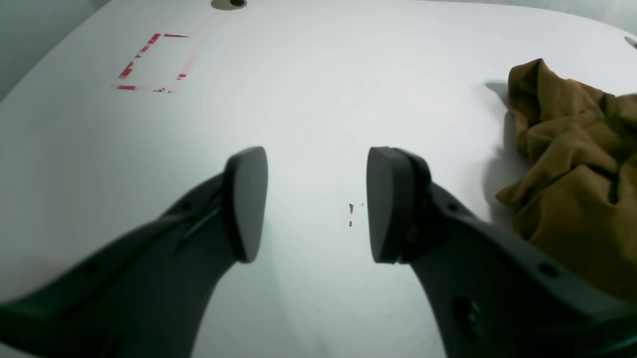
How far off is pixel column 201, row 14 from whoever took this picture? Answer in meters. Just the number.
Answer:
0.508
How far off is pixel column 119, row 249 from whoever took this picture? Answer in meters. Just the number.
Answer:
0.062
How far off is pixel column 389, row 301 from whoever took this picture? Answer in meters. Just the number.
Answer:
0.196
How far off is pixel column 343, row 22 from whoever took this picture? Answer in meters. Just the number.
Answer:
0.492
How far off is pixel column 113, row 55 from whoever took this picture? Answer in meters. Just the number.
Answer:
0.407
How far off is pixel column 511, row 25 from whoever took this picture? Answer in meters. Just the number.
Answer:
0.489
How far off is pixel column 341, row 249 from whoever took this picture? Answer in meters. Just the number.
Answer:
0.221
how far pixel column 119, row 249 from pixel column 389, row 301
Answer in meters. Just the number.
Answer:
0.180
